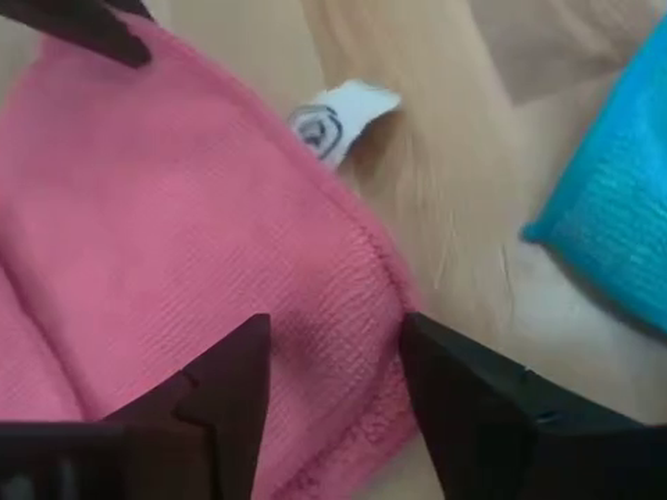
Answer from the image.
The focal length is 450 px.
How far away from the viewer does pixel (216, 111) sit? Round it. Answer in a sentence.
The camera is separated from pixel (216, 111) by 13 cm.
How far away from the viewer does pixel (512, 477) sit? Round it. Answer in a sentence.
The camera is separated from pixel (512, 477) by 7 cm.
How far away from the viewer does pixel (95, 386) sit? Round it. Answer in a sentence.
The camera is separated from pixel (95, 386) by 12 cm.
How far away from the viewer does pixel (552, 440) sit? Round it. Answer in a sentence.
The camera is separated from pixel (552, 440) by 6 cm.
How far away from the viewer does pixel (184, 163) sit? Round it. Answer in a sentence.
The camera is separated from pixel (184, 163) by 13 cm.
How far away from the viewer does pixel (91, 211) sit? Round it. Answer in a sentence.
The camera is separated from pixel (91, 211) by 13 cm.
